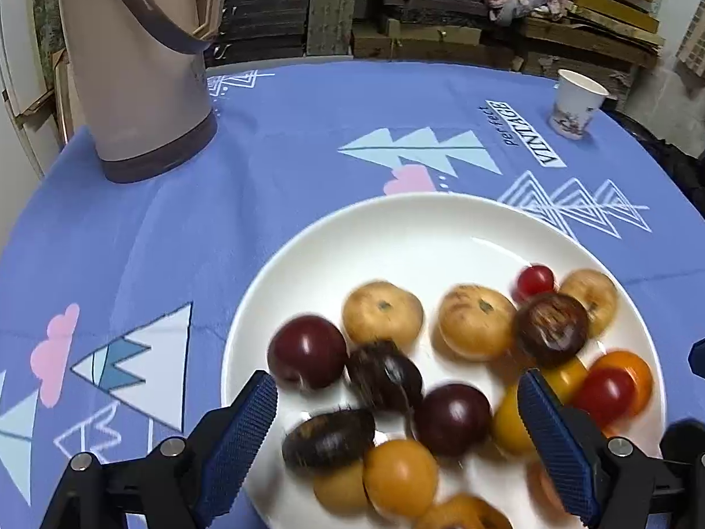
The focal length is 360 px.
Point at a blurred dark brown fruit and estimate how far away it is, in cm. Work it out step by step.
Position in the image: (384, 374)
Endpoints: (364, 343), (404, 414)
Span in the image = √((404 − 364)² + (414 − 343)²) = 81 px
Real span ≈ 3.8 cm
Depth = focal length × real span / span in the image = 360 × 3.8 / 81 = 16.9 cm
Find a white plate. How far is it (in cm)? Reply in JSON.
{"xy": [414, 214], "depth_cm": 24.8}
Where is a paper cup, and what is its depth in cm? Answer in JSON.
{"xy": [577, 104], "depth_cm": 39.0}
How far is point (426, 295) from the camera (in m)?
0.23
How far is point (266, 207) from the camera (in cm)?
28.4
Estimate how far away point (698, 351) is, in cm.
11.8
